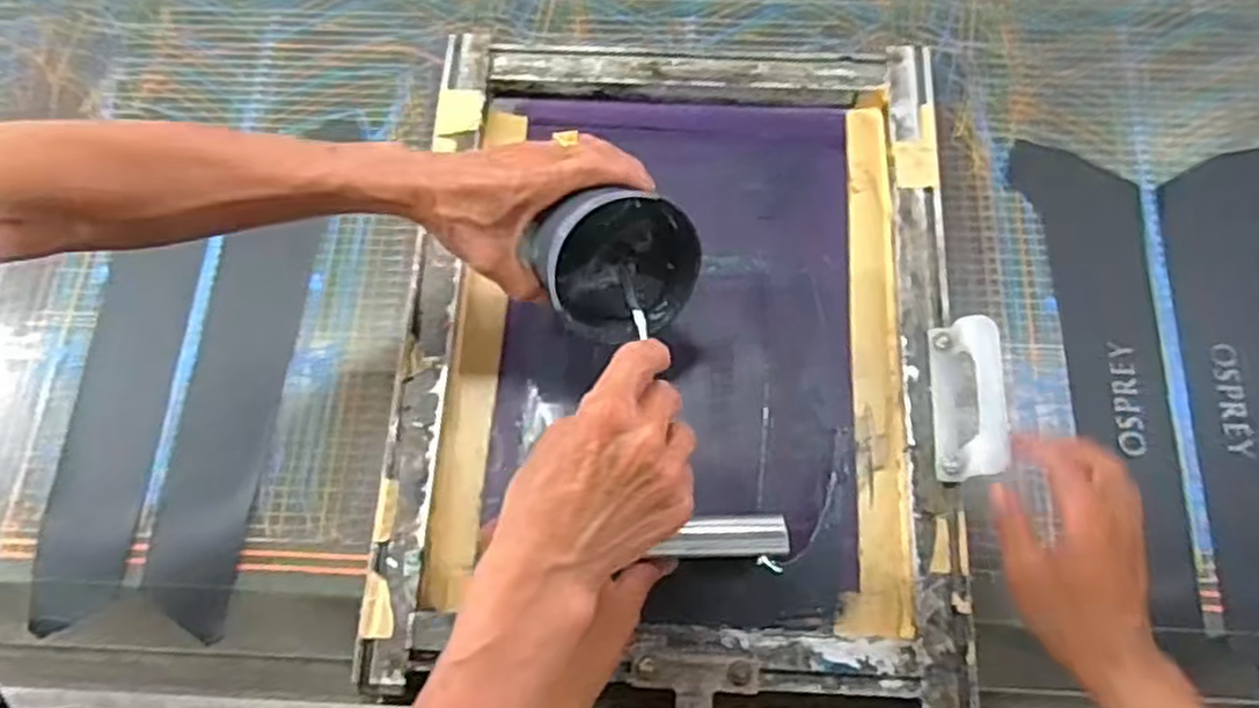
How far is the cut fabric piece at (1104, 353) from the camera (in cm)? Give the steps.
Endpoints: (1064, 151), (1194, 630)
Real size ≈ 39.6 cm
Apparent size = √((1194 − 1064)² + (630 − 151)²) = 496 px
Focal length ≈ 830 px
Distance from the camera = focal length × real size ÷ apparent size = 830 × 39.6 ÷ 496 = 66.3 cm
